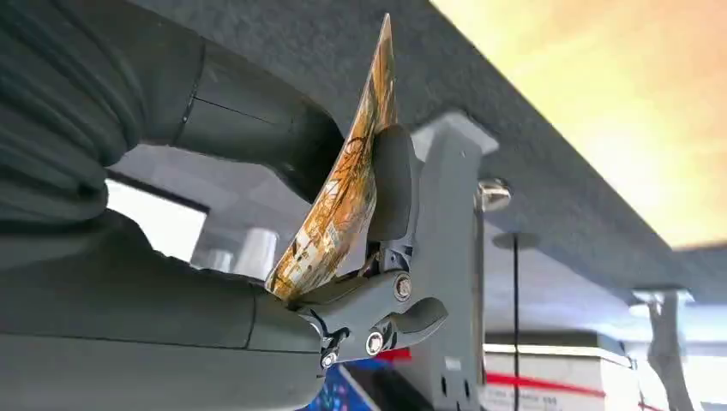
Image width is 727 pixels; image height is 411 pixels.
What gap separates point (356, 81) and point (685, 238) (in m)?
1.18

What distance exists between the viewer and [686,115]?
0.848 feet

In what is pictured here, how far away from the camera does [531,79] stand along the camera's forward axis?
0.801ft

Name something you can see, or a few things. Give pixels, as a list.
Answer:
- card (343, 197)

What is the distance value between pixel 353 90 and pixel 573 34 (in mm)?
1300

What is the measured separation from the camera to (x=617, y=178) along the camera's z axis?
1.115 ft

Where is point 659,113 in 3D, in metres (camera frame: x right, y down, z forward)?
(0.209, -0.067, 0.259)

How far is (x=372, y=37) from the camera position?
1217 mm

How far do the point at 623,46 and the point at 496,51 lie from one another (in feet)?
0.24

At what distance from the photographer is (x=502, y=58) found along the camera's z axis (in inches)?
9.14

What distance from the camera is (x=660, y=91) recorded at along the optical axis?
242 millimetres

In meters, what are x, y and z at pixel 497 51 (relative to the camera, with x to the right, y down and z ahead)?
(0.082, -0.097, 0.227)

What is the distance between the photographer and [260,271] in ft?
9.00

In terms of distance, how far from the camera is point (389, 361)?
1205 millimetres

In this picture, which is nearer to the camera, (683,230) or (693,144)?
(693,144)

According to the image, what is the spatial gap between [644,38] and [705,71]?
5.2cm

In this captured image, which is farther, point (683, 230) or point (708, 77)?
point (683, 230)
